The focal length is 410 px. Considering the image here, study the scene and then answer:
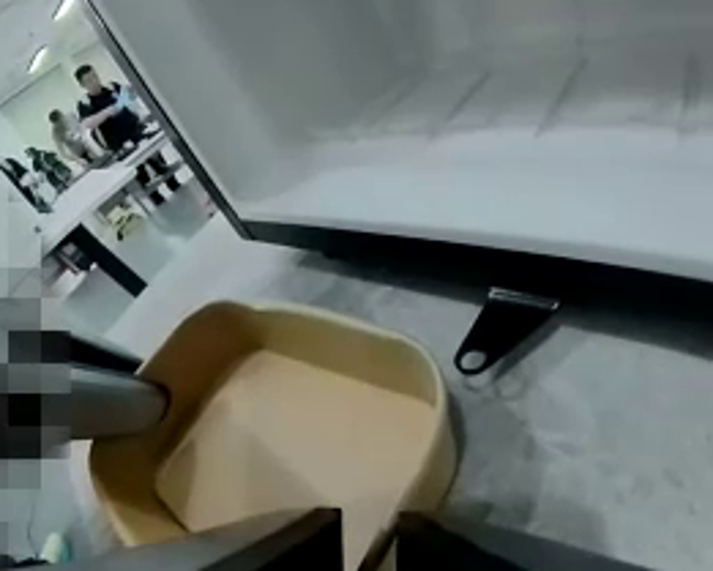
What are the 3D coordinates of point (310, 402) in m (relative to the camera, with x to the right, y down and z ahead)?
(-0.022, 0.055, 0.186)

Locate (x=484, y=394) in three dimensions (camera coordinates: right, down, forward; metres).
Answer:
(0.053, 0.045, 0.160)

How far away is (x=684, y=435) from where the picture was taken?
0.371ft

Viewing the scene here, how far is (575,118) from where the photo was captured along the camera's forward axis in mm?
173

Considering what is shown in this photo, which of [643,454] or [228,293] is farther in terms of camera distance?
[228,293]

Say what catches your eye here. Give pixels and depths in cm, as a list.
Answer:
- container [269, 433]: 18.5 cm

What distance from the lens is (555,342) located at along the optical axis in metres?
0.160

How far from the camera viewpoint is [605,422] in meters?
0.130

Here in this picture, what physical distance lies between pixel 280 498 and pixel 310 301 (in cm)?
12.7

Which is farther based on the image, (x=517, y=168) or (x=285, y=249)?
(x=285, y=249)

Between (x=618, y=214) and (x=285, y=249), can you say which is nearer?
(x=618, y=214)

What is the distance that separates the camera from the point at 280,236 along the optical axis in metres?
0.262

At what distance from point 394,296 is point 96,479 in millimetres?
177

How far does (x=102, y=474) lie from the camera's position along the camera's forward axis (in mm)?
164

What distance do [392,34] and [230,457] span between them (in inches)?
13.21

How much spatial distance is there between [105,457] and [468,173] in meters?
0.217

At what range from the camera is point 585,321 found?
0.159 metres

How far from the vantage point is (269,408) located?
0.194 metres
